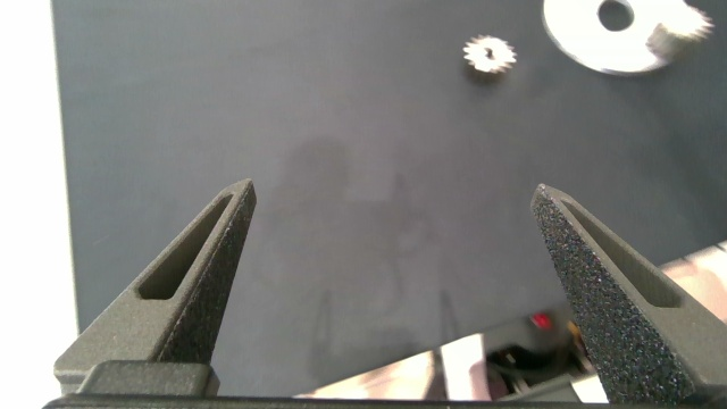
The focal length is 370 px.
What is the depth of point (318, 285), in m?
0.342
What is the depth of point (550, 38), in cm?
40.0
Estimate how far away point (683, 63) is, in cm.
38.6
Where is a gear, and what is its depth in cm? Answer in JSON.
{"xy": [489, 51], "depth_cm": 37.7}
